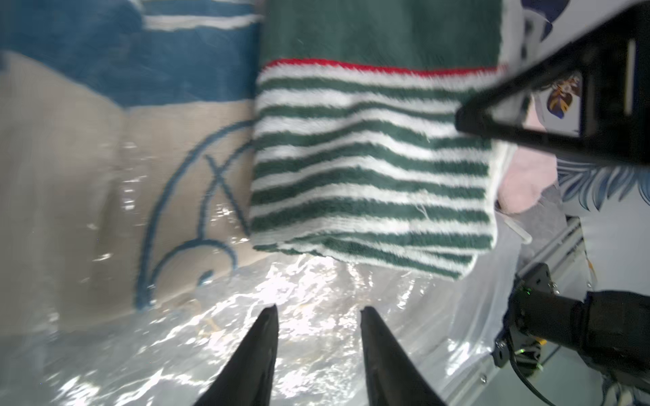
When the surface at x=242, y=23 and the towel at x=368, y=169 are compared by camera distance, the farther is the surface at x=242, y=23.
